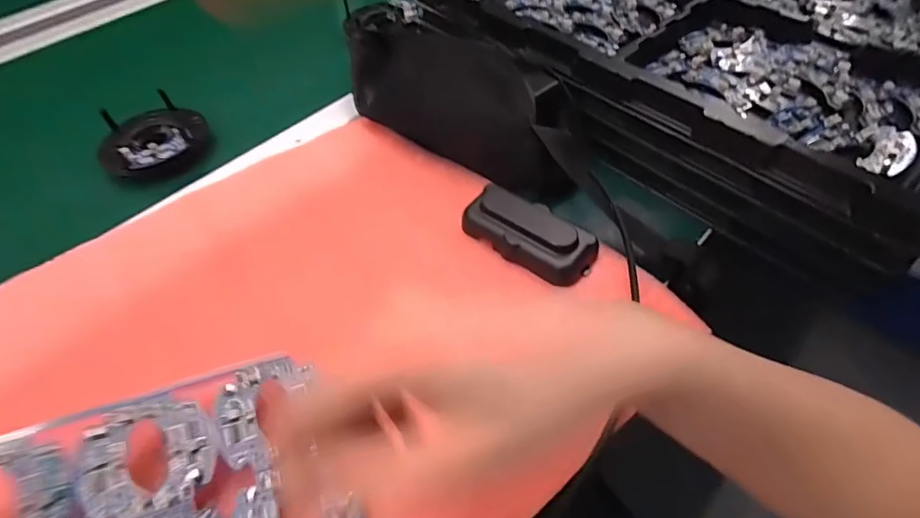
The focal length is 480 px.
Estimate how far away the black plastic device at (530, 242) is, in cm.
38.1
